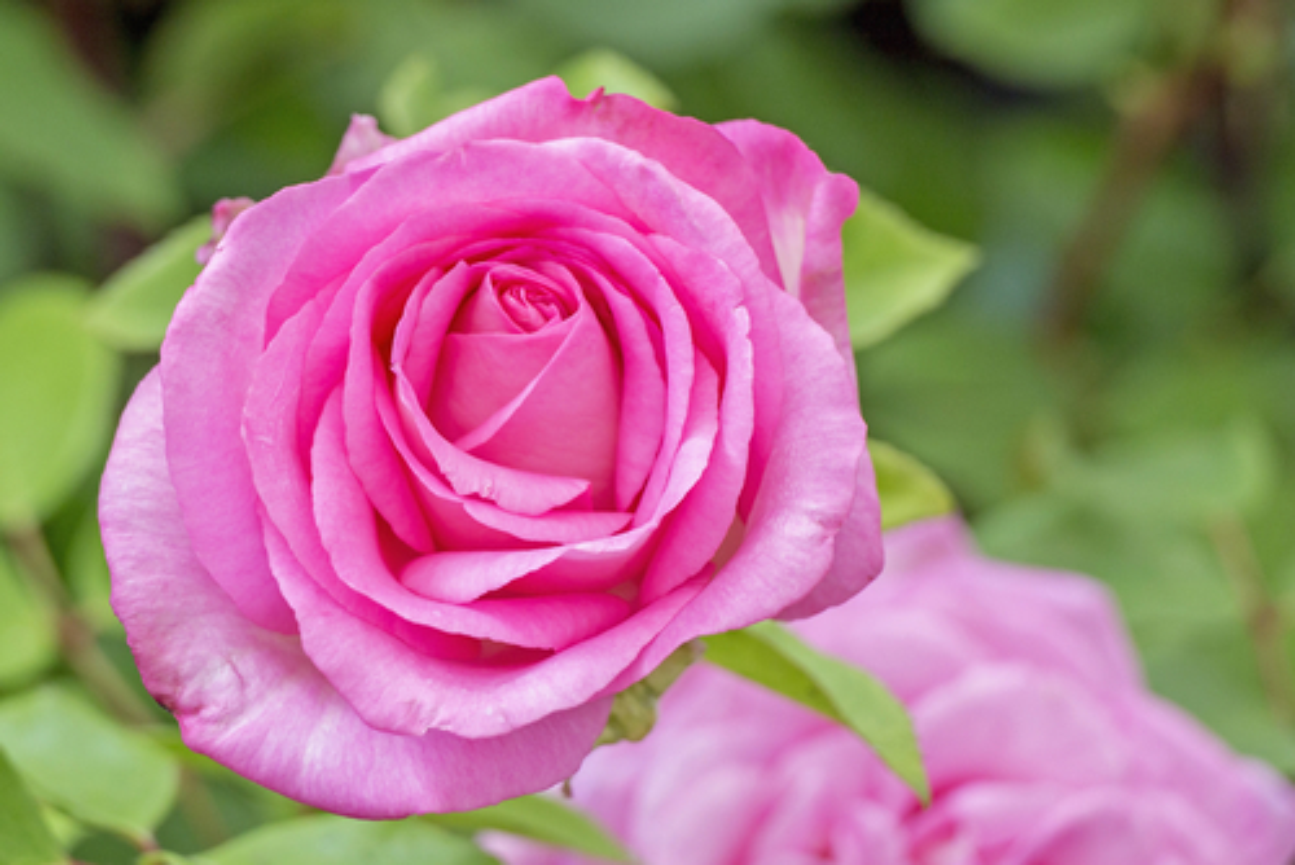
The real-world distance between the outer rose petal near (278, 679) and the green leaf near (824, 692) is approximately three inches.
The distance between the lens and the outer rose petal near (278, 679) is nine inches.
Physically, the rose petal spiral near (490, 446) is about four inches in length.
